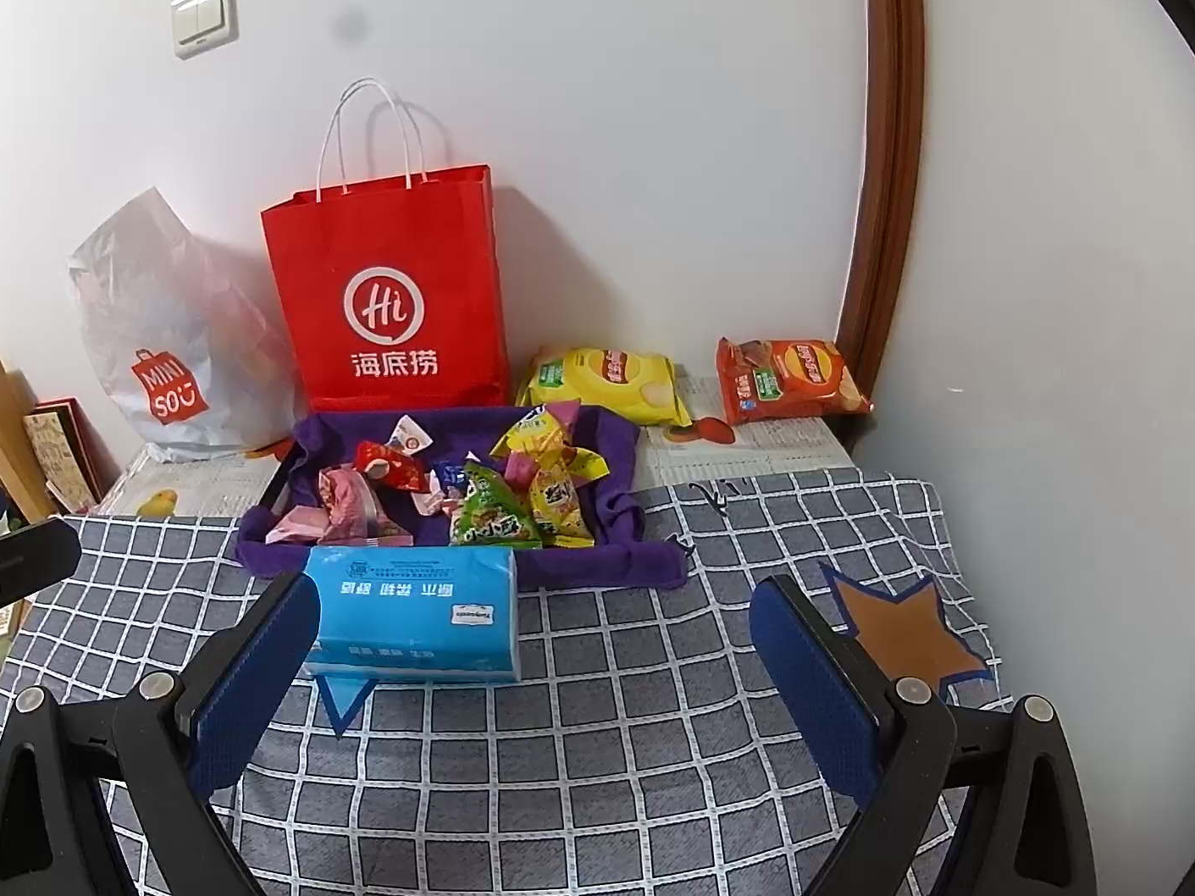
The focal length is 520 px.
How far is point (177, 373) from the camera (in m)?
0.477
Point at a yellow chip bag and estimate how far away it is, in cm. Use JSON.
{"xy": [606, 382], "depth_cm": 57.3}
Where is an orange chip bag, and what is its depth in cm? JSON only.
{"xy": [788, 378], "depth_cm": 57.3}
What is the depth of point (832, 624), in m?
0.338
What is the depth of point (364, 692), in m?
0.321
